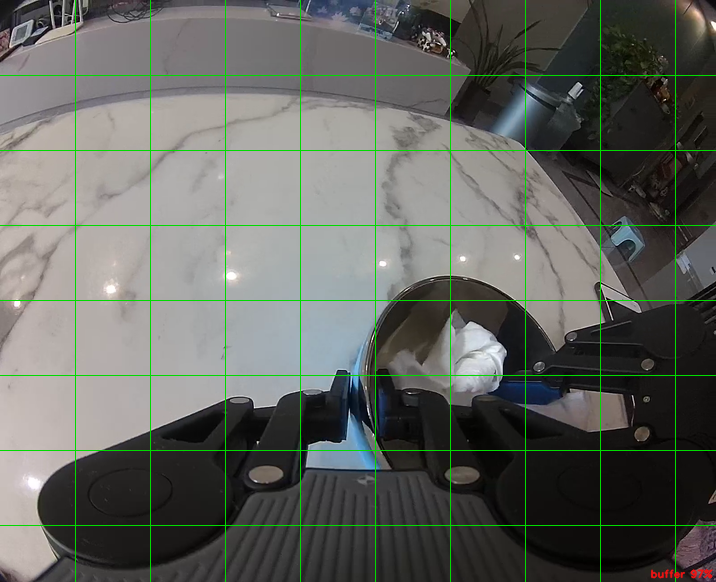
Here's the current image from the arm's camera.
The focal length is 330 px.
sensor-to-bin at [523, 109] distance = 1403 mm.
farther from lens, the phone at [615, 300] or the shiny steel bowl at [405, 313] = The phone.
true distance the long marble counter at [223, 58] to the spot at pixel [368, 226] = 1162 mm.
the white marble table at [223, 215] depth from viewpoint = 232 mm.
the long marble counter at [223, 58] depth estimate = 916 mm.
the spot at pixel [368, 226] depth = 278 mm.
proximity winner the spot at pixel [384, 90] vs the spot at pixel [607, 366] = The spot at pixel [607, 366].
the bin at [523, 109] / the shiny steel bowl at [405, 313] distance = 1776 mm.
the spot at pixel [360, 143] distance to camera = 345 mm.
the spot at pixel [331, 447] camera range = 176 mm.
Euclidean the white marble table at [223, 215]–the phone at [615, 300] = 490 mm.
